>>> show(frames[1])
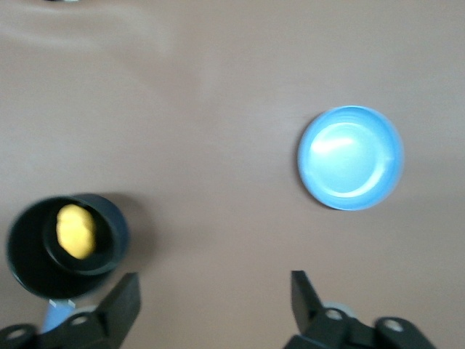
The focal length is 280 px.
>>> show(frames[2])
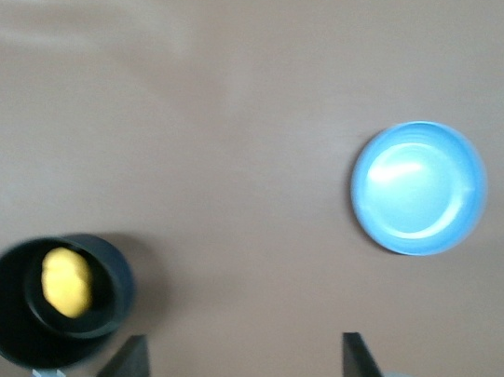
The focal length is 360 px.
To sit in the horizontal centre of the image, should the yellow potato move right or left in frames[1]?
right
